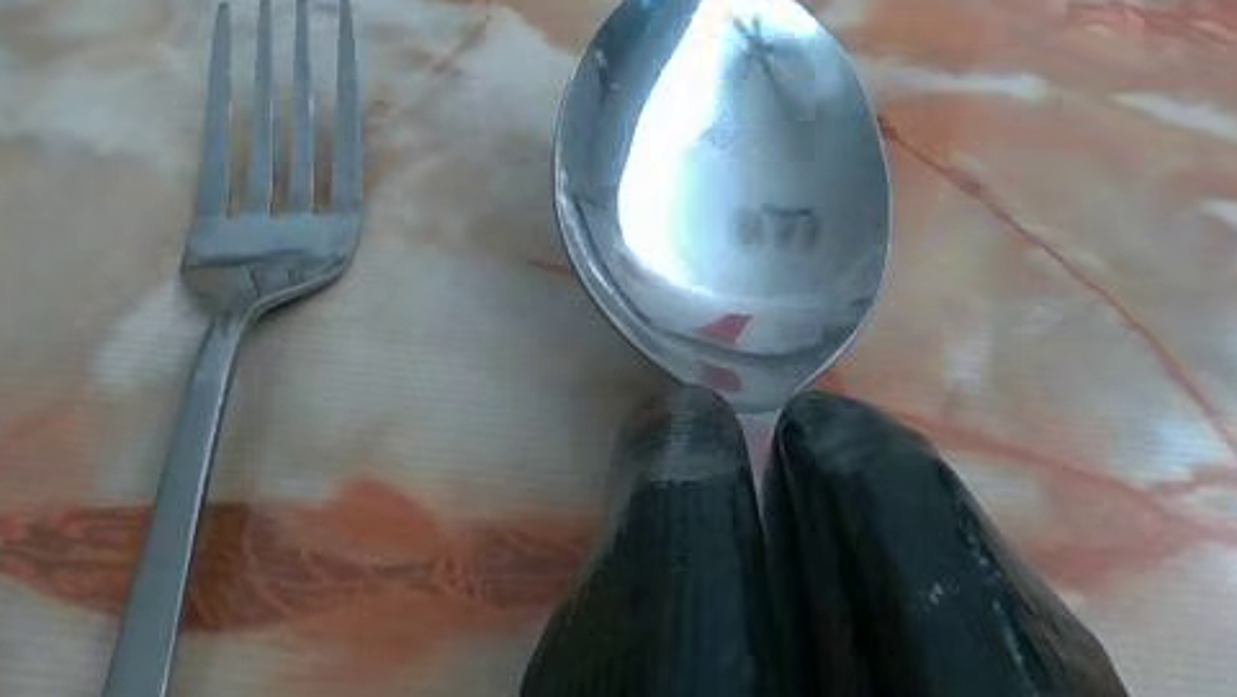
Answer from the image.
Which side of the image would the fork @ <271, 225> move toward on its way to the spoon @ <726, 176>, the left or the right?
(A) left (B) right
Answer:
B
Looking at the gripper camera image, is the spoon @ <726, 176> wider than 0.11 m?
(A) Yes (B) No
Answer:
B
